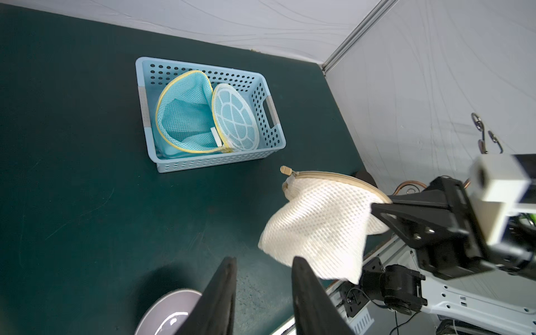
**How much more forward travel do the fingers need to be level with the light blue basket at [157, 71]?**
0.370 m

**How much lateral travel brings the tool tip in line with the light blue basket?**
left 0.225 m

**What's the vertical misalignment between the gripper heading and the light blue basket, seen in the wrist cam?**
up 0.068 m

